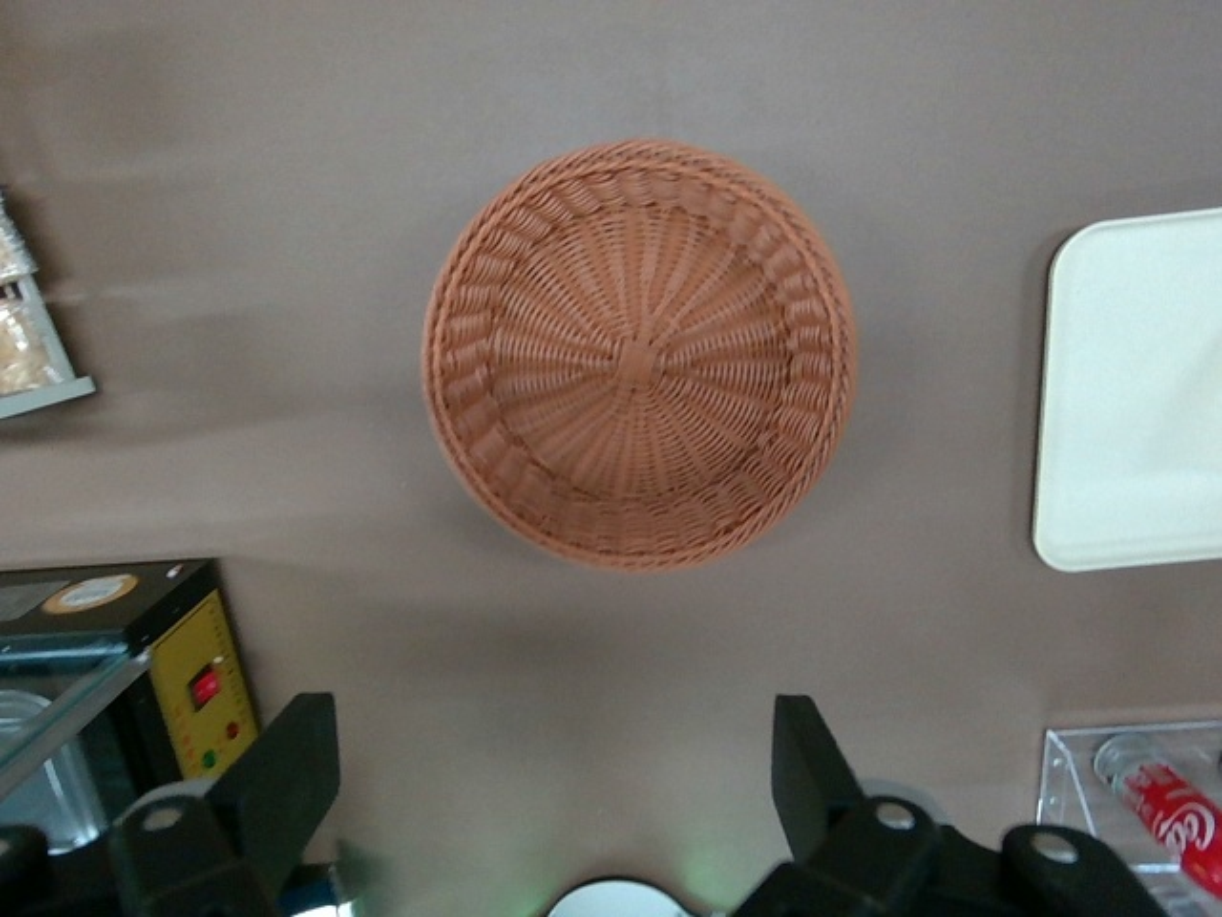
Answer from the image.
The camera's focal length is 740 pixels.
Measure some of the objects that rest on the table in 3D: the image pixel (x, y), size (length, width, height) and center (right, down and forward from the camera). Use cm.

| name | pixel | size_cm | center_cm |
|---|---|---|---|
| round wicker basket | [638, 354] | [28.1, 27.8, 6.1] | [1.9, -6.5, 52.5] |

